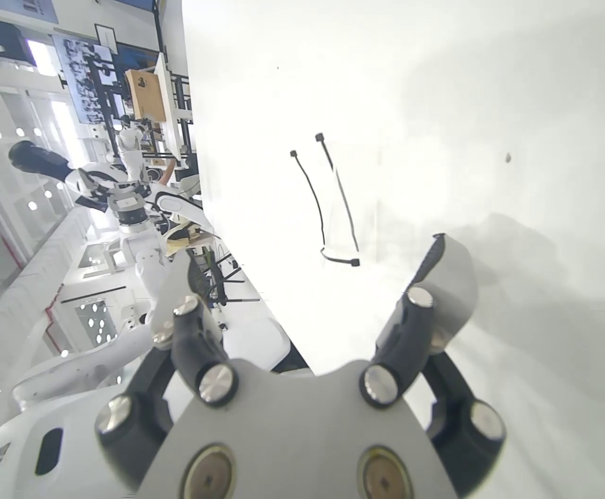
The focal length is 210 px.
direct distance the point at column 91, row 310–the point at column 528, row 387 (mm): 5819
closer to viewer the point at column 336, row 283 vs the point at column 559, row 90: point at column 559, row 90
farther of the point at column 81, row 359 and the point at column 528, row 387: point at column 81, row 359
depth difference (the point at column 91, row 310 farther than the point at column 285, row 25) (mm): 3646
